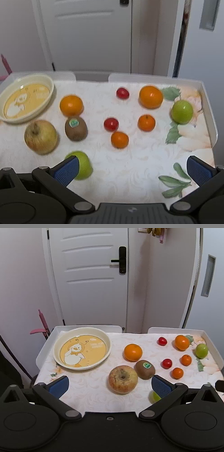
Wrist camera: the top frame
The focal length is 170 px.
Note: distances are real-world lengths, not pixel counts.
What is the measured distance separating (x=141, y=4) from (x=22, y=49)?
952 mm

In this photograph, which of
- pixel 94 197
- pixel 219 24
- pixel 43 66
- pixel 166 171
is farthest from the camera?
pixel 43 66

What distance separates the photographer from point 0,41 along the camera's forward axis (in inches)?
34.35

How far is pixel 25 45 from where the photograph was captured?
1149 millimetres

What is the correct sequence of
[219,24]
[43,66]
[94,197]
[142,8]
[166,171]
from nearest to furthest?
[94,197] < [166,171] < [219,24] < [142,8] < [43,66]

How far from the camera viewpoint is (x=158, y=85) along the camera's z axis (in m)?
0.46

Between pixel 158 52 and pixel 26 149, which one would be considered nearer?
pixel 26 149

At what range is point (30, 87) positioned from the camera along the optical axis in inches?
19.97

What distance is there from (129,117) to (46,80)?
0.29 metres

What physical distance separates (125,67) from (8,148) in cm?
123.0

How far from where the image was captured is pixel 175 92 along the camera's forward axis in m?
0.44

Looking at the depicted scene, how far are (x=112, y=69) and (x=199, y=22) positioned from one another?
1.12 metres

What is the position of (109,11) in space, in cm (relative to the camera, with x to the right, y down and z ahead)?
(-4.2, -74.0, 107.7)

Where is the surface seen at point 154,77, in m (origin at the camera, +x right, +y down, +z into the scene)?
(0.115, -0.097, 0.445)

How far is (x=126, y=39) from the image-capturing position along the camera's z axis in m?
1.22

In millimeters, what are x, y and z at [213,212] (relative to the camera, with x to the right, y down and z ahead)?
(36, 37, 44)

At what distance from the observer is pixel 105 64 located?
1.45m

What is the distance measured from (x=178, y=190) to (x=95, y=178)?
0.16 meters

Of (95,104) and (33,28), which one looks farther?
(33,28)

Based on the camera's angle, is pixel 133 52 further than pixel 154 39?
Yes

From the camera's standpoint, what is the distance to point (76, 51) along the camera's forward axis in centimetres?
138.3

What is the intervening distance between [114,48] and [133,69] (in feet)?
0.83

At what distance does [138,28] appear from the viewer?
113.9 centimetres
